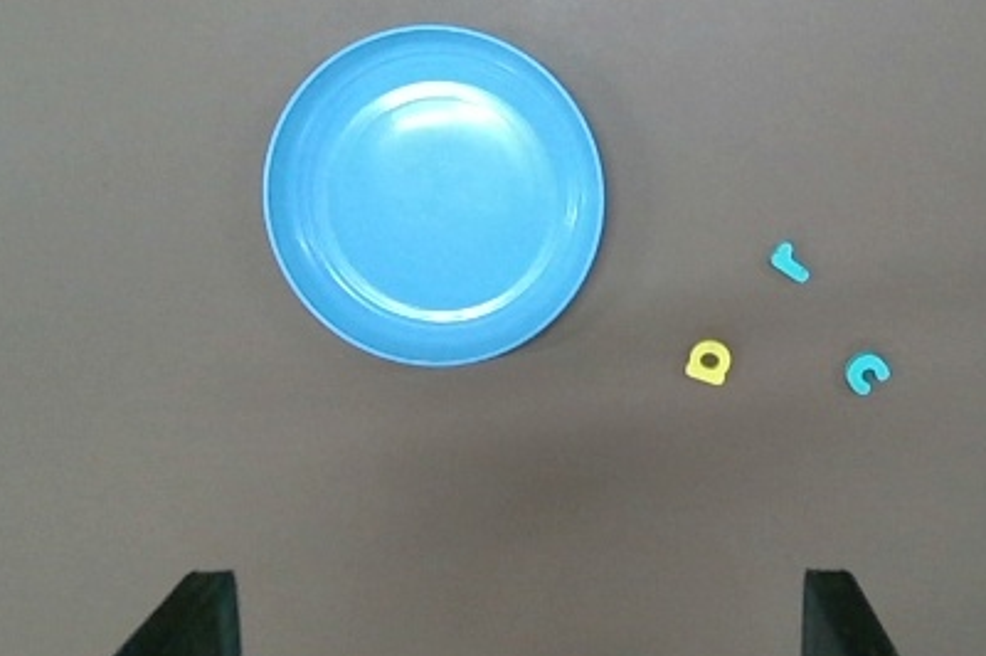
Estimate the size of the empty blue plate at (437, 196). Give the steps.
Actual size ≈ 19.9 cm
Opposite edges: (433, 25), (433, 366)
Size in pixels = 366 − 25 = 341 px
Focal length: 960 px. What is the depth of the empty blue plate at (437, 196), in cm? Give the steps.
Distance = focal length × actual size / size in pixels = 960 × 19.9 / 341 = 56.0 cm
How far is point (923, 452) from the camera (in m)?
0.592
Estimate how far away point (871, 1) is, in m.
0.559
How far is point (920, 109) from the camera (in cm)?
56.7
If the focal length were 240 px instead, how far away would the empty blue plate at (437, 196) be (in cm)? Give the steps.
Distance = focal length × actual size / size in pixels = 240 × 19.9 / 341 = 14.0 cm
